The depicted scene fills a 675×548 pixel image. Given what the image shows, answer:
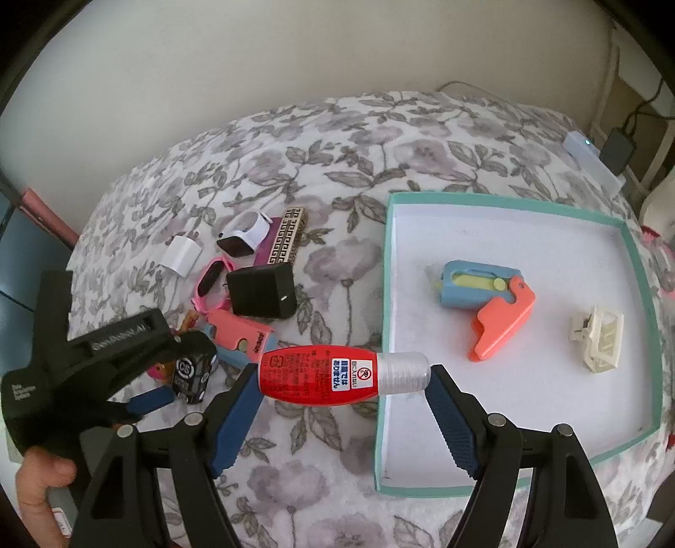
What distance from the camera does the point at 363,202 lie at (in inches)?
9.97

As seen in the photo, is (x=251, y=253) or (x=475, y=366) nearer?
(x=475, y=366)

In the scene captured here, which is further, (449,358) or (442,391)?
(449,358)

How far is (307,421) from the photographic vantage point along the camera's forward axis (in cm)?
18.8

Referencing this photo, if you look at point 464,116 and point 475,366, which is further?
point 464,116

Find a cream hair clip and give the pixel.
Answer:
(597,337)

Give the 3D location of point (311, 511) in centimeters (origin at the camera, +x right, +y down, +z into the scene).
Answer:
(-2.5, 17.3, 15.5)

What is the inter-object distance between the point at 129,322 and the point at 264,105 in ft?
1.701

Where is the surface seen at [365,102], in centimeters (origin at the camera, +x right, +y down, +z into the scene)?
(4.0, -33.1, 34.9)

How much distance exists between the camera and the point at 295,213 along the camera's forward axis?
0.826 ft

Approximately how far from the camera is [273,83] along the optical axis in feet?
1.227

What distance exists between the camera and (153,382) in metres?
0.227

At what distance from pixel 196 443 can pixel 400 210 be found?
23.4 cm

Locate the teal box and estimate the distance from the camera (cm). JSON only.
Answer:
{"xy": [385, 295], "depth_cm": 18.1}

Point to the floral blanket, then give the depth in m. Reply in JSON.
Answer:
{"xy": [321, 139], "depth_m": 0.321}

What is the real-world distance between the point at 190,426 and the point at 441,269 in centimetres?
20.8

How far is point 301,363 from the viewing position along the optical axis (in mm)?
109

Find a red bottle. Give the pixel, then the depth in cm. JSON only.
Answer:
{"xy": [333, 375], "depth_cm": 10.6}

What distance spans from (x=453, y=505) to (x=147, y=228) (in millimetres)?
546

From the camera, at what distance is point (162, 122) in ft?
1.395

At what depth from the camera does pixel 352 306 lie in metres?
0.218
